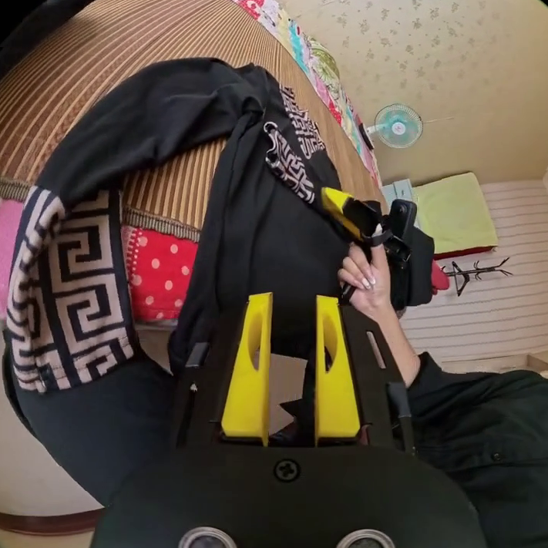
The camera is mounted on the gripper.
Input: The surface at (269, 127) — depth in cm?
Output: 38 cm
Input: What's the spatial distance between the surface at (269, 127) and the surface at (445, 337) in cm?
Output: 367 cm
Input: From this vantage point, how far off is the surface at (157, 222) in cm?
Output: 22 cm
Input: Tell which is farther away: the surface at (384, 129) or the surface at (142, 310).
Output: the surface at (384, 129)
Input: In this photo, does the surface at (445, 337) lie less than 400 cm from the point the shot was taken from?
Output: yes
Input: Between the surface at (122, 234) and the surface at (245, 109), which is nearer the lens?
Output: the surface at (122, 234)
